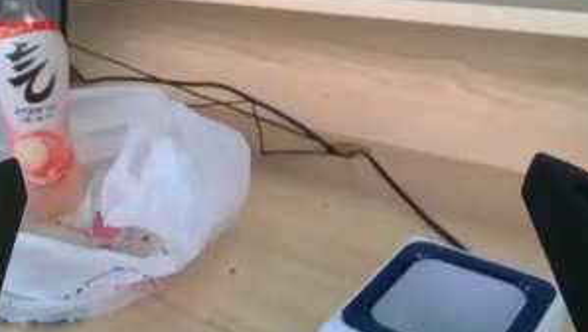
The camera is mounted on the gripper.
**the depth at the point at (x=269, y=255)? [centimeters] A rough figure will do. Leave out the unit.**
52

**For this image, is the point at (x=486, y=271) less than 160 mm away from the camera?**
no

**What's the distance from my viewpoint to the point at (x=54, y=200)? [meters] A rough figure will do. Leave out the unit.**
0.56

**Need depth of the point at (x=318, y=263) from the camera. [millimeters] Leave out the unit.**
513

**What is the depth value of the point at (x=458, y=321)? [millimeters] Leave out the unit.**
344

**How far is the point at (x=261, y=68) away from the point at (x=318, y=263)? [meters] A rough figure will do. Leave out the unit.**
0.37

